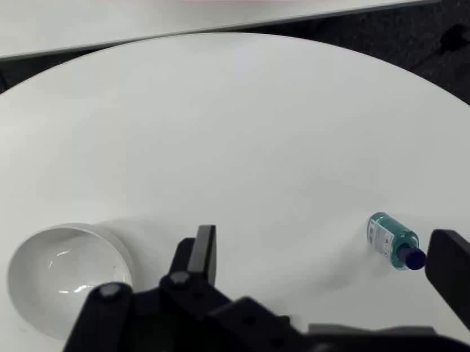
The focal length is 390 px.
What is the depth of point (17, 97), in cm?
49.7
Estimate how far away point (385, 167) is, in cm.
51.4
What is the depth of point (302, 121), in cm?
50.2
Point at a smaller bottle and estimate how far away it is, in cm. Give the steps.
Pixel: (388, 236)
Edges: (383, 255), (408, 229)
Size in pixels = sqrt((408 - 383)^2 + (255 - 229)^2) = 36 px
True size: about 4.3 cm
Depth = focal length * true size / size in pixels = 390 * 4.3 / 36 = 46.6 cm
